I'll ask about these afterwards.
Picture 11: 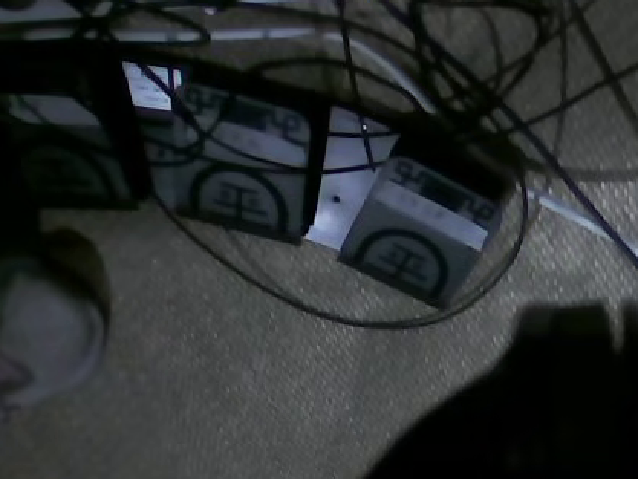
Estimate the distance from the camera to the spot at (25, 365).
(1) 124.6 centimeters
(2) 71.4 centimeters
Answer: (2) 71.4 centimeters
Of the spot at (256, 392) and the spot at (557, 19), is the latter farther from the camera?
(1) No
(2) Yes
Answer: (1) No
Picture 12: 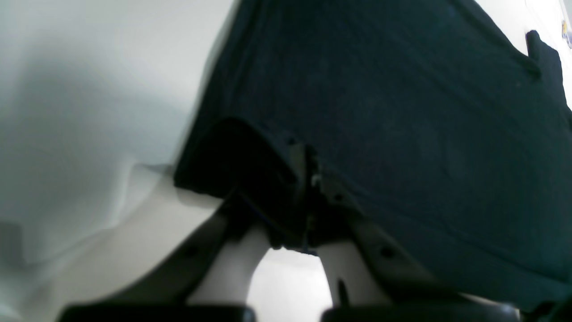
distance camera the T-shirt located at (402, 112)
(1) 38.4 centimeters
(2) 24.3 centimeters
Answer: (2) 24.3 centimeters
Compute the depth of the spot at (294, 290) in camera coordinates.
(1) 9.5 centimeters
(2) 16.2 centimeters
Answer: (2) 16.2 centimeters
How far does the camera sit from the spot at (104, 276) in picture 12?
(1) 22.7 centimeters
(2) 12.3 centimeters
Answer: (2) 12.3 centimeters
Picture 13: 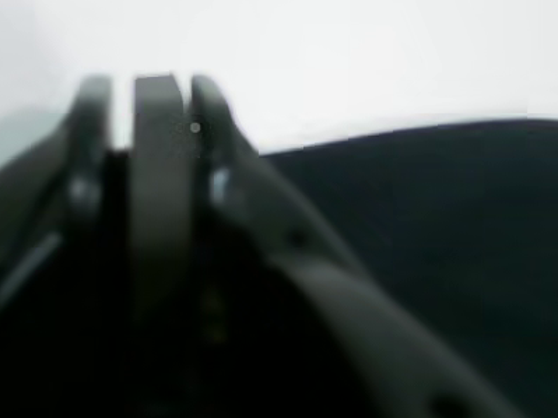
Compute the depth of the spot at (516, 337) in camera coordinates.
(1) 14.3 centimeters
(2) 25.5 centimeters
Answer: (1) 14.3 centimeters
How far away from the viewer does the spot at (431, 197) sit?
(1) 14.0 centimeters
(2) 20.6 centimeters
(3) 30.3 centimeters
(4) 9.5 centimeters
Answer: (1) 14.0 centimeters
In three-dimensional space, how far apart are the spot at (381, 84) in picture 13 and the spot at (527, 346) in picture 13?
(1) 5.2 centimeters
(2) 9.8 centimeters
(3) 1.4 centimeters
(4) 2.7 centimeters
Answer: (1) 5.2 centimeters
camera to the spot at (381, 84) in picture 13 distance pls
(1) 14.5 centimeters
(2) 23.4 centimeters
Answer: (1) 14.5 centimeters
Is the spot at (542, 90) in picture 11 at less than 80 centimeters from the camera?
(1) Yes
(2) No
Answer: (1) Yes
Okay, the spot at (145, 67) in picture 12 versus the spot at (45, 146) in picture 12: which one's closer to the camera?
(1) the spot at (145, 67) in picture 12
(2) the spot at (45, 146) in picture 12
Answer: (2) the spot at (45, 146) in picture 12
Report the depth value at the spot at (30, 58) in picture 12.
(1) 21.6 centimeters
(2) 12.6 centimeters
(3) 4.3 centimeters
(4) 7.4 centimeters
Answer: (2) 12.6 centimeters
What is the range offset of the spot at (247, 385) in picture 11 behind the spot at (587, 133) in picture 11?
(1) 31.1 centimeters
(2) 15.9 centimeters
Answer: (2) 15.9 centimeters
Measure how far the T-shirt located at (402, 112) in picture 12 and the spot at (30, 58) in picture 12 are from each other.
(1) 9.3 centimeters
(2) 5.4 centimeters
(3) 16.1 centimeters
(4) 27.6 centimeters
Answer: (4) 27.6 centimeters
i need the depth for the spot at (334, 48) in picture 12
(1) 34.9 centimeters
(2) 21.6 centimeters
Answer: (2) 21.6 centimeters
